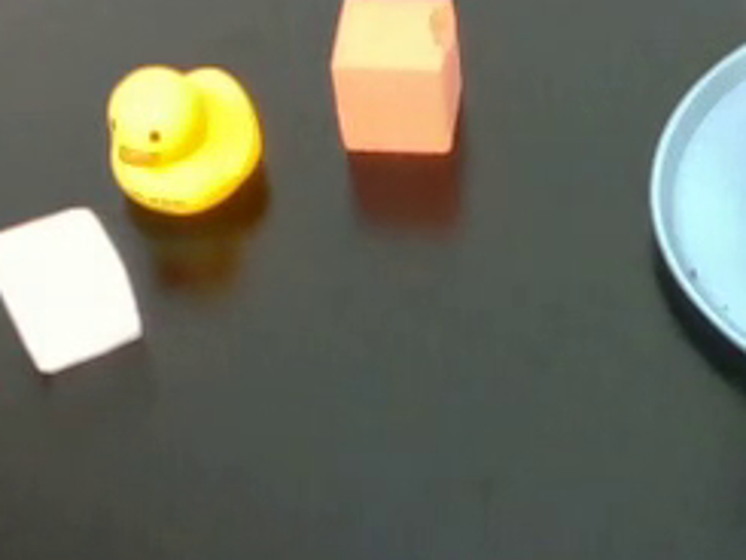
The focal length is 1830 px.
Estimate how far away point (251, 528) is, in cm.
51.8
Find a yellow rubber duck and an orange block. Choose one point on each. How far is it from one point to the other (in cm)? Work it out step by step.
Yellow rubber duck: pixel (187, 144), depth ~ 60.1 cm
Orange block: pixel (397, 47), depth ~ 62.2 cm
Gap across the image ~ 7.5 cm
Depth gap = 62.2 - 60.1 = 2.1 cm
Total distance = sqrt(gap across the image**2 + depth gap**2) = sqrt(7.5**2 + 2.1**2) = 7.8 cm
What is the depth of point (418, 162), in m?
0.621
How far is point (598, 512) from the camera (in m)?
0.518
